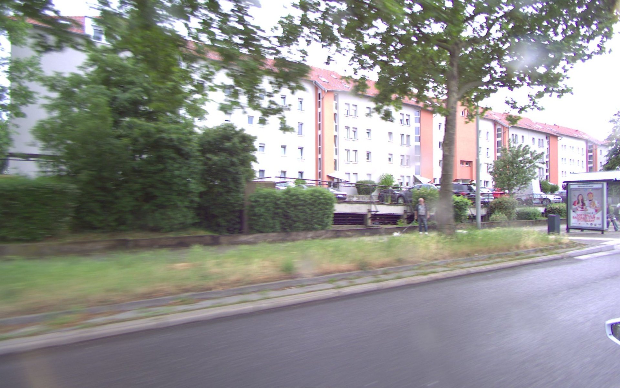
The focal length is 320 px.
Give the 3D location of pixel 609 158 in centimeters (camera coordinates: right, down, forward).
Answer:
(3587, -441, 3836)

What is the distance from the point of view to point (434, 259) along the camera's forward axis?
6705mm

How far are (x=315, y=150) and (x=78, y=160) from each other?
28.9m

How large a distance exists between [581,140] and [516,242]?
8616 cm

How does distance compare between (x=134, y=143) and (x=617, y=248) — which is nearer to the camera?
(x=617, y=248)

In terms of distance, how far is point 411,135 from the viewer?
43.6 m

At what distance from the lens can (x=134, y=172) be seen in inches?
418

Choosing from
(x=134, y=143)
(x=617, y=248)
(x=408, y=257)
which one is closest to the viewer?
(x=408, y=257)

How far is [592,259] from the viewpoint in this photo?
791 cm

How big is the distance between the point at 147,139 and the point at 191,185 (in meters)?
1.86

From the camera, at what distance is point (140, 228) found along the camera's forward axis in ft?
35.0

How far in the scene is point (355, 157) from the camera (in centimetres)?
3886

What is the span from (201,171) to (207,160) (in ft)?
2.44

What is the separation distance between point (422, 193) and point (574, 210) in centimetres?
680

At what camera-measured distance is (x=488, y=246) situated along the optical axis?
7.84 m

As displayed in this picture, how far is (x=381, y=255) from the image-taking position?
20.8 feet

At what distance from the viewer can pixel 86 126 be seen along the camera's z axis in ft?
30.9

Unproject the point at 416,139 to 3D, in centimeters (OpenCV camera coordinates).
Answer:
(1434, -752, 4402)

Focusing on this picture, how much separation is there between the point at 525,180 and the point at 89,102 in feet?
79.9

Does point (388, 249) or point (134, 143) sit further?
point (134, 143)

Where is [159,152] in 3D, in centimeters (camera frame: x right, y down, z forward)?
(-487, -133, 1011)

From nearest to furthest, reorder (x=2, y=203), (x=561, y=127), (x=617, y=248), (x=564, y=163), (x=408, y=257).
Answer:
(x=408, y=257)
(x=2, y=203)
(x=617, y=248)
(x=564, y=163)
(x=561, y=127)

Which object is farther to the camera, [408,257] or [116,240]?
[116,240]
